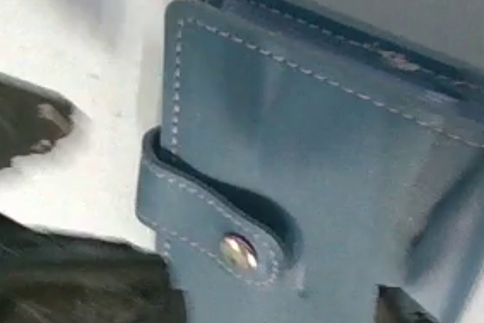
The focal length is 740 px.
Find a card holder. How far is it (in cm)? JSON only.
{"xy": [339, 147], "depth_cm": 14.2}
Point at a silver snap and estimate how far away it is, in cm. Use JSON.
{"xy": [238, 257], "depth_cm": 16.7}
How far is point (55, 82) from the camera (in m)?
0.193
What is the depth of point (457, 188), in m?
0.134
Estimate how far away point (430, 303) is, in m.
0.154
